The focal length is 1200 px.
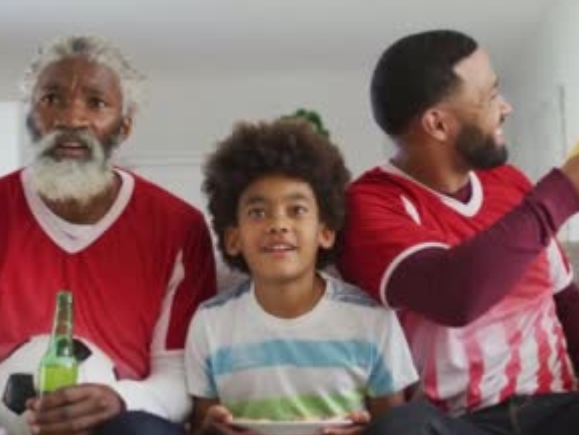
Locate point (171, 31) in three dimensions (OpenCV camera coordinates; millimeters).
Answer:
(-836, -1318, 8438)

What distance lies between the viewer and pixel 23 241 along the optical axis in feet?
6.42

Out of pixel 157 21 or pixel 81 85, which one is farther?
pixel 157 21

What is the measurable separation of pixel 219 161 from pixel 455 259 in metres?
0.51

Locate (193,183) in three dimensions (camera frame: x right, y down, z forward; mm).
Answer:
(-813, -288, 10111)

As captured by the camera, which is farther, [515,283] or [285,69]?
[285,69]

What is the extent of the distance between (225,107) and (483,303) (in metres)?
8.63

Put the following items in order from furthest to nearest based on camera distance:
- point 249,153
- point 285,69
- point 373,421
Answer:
point 285,69
point 249,153
point 373,421

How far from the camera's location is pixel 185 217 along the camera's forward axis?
2013 millimetres

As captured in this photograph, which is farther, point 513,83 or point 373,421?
point 513,83

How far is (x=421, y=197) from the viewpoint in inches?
75.3

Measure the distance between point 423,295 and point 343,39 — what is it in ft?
23.9

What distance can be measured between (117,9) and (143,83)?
579cm

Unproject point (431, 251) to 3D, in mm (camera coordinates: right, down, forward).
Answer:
(205, 49, 1724)

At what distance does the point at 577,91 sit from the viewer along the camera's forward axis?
7299mm

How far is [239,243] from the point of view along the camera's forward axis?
1.98 m

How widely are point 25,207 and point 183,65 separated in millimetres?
7708

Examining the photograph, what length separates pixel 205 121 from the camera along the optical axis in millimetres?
10133

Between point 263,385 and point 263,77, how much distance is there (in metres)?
8.53

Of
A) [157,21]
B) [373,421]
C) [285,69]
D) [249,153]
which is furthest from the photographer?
[285,69]

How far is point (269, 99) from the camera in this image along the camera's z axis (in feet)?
33.5

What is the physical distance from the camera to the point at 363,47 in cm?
914

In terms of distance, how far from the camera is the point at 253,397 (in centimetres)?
182
